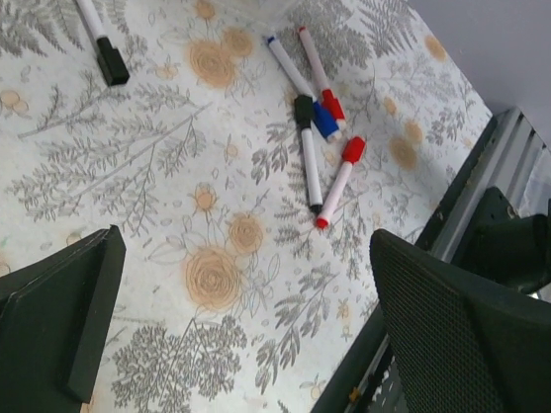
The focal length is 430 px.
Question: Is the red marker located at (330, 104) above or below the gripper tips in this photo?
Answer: above

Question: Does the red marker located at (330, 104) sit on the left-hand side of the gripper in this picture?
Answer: no

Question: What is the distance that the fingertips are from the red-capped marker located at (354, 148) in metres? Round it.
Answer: 0.26

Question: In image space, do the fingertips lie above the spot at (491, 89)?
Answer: no

